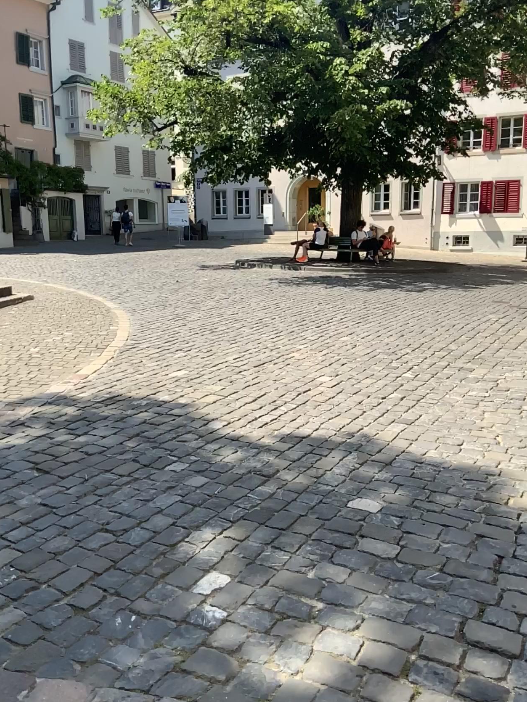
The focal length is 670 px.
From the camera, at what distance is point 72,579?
281 centimetres

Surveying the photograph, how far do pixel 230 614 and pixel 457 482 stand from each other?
1713 mm

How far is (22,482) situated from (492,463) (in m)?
2.73

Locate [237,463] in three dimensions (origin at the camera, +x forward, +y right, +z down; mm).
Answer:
(4048, -159, 678)

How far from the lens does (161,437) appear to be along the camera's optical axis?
452 centimetres

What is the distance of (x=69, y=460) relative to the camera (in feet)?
13.6

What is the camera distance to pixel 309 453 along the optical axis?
165 inches

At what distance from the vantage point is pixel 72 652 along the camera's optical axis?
2344 millimetres

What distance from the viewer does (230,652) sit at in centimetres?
232

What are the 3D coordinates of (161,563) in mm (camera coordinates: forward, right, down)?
(2923, -443, 927)

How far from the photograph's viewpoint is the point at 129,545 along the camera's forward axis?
10.1 feet

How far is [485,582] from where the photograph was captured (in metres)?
2.73

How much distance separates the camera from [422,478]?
3.79 m

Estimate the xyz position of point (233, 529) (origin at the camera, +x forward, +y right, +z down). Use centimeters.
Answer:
(322, -14, 86)

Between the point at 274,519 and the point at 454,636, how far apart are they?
1.13 meters

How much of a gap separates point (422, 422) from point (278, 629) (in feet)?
8.48
